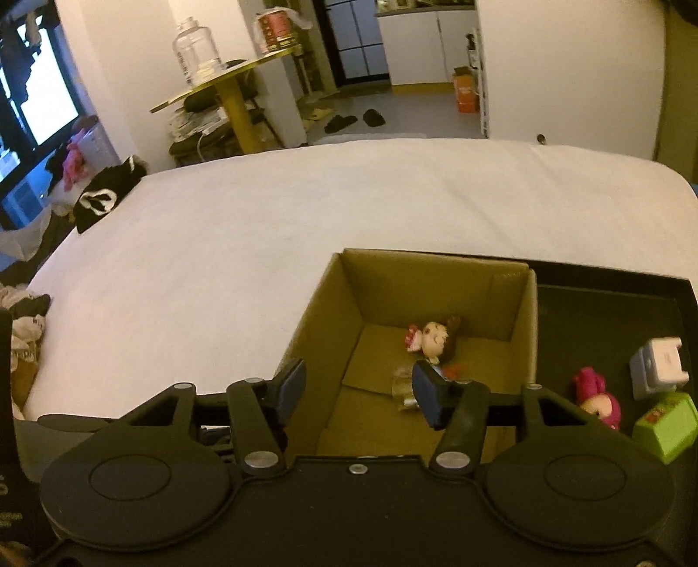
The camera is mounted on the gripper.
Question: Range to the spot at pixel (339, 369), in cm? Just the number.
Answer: 25.3

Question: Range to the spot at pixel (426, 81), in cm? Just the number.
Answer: 209.0

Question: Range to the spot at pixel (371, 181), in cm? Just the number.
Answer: 49.8

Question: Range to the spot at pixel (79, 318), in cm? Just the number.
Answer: 45.0

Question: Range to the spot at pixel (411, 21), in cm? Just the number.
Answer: 172.3

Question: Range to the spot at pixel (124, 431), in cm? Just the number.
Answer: 5.4

